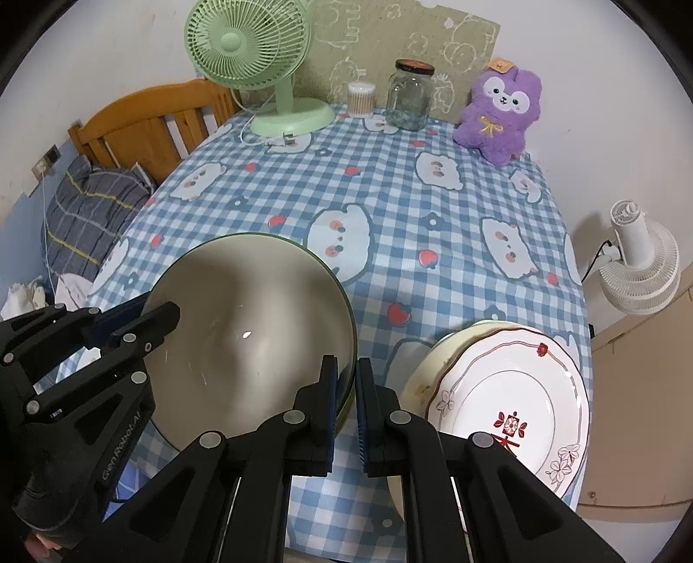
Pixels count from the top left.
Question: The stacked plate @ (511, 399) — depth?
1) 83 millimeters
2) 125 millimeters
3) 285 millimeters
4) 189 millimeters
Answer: 4)

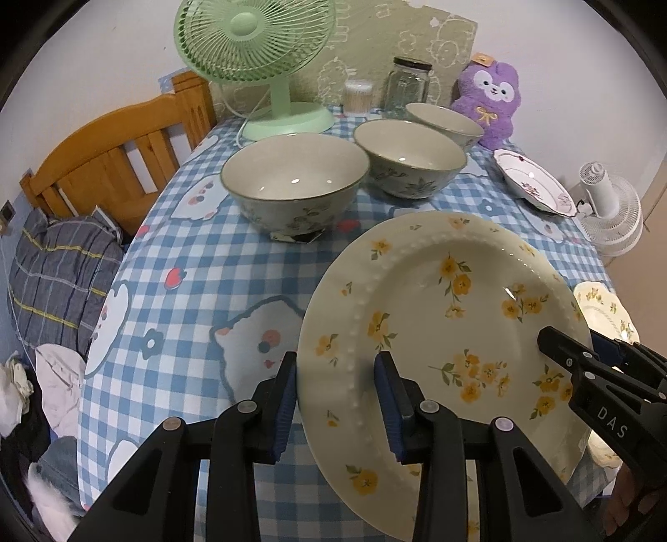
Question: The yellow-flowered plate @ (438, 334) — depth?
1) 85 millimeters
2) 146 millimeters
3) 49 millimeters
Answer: 2)

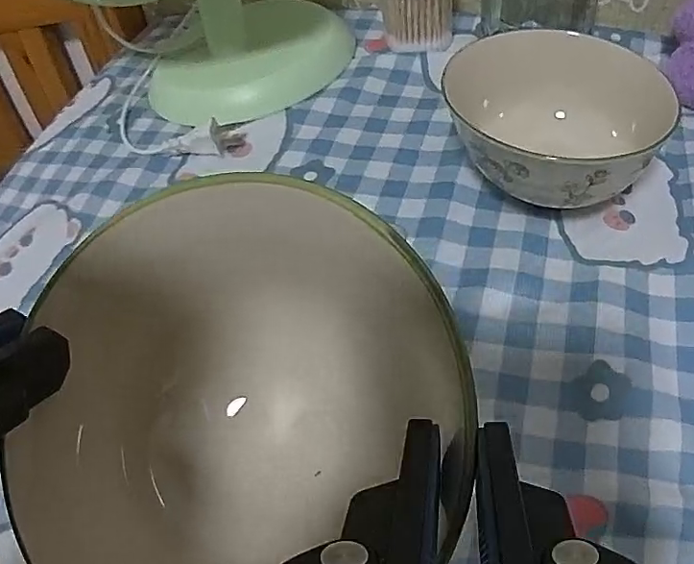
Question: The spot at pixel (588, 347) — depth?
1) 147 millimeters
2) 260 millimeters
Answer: 2)

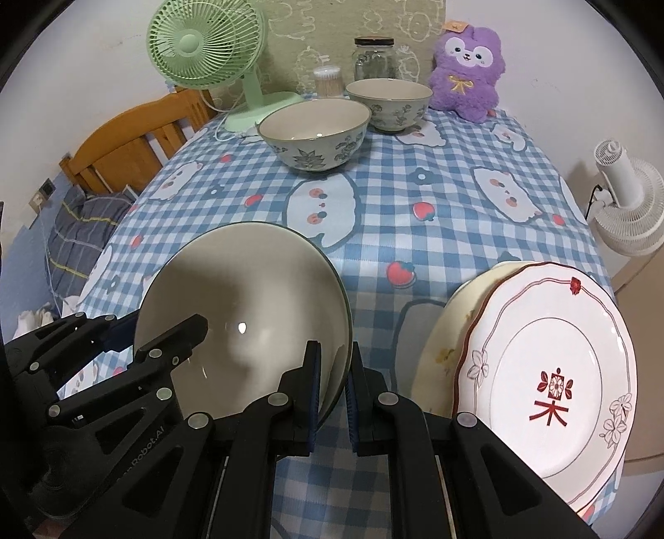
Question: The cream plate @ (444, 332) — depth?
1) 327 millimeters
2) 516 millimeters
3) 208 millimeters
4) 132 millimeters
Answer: 4)

